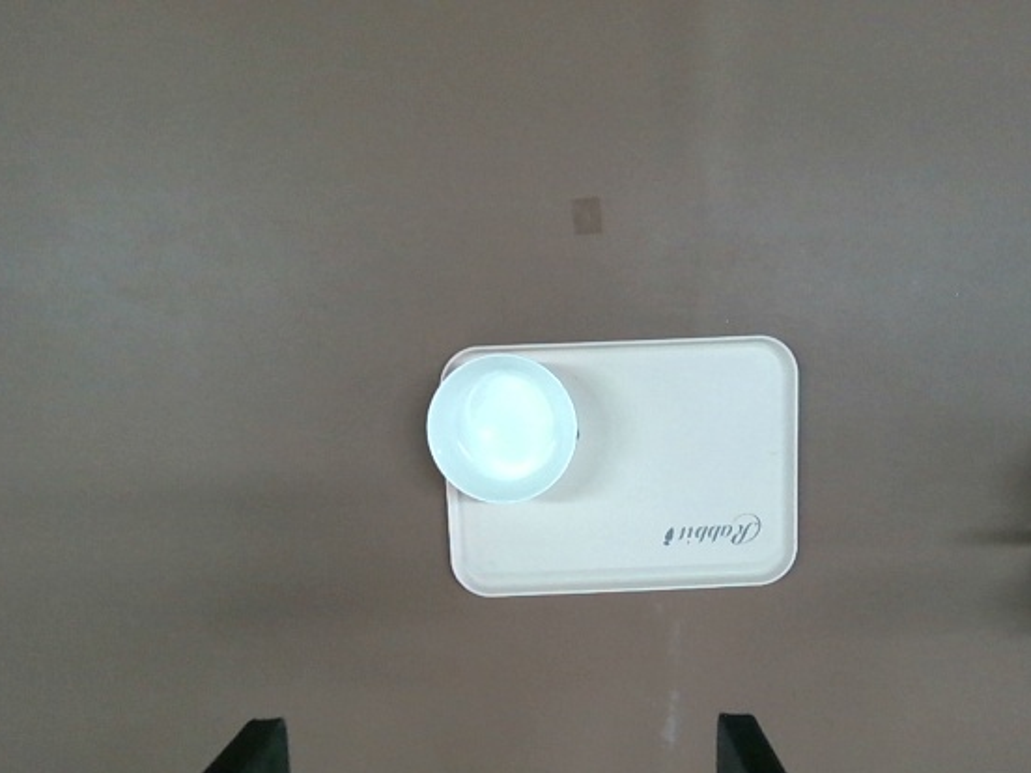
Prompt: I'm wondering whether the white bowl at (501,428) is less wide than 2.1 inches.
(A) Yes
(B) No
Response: (B)

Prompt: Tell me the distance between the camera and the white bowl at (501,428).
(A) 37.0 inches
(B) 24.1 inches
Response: (B)

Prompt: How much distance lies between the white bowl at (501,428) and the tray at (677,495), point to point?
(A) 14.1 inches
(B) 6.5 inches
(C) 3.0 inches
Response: (B)

